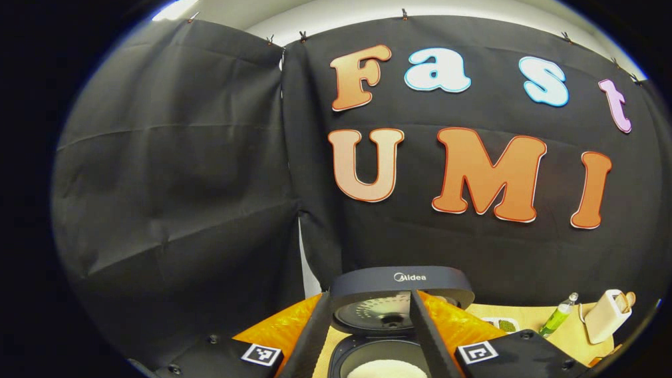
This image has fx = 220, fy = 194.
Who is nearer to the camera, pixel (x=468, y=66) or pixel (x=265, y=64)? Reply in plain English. The nearer one is pixel (x=468, y=66).
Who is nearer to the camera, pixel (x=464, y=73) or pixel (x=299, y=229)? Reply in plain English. The nearer one is pixel (x=464, y=73).
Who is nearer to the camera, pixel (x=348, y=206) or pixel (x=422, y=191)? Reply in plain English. The nearer one is pixel (x=422, y=191).
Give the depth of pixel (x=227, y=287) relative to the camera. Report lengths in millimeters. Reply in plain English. 703 mm or so.
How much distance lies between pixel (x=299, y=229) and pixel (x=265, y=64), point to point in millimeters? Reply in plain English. I'd say 1078 mm.
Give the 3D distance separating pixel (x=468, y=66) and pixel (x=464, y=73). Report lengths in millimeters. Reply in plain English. Estimated: 40 mm.
